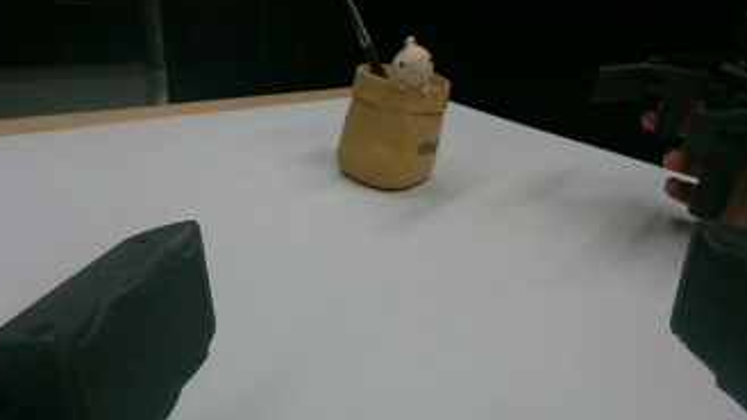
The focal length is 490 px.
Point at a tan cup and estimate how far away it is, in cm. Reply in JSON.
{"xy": [387, 150], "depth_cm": 35.9}
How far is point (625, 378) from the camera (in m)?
0.232
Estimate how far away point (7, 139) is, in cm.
33.9
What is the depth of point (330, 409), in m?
0.185
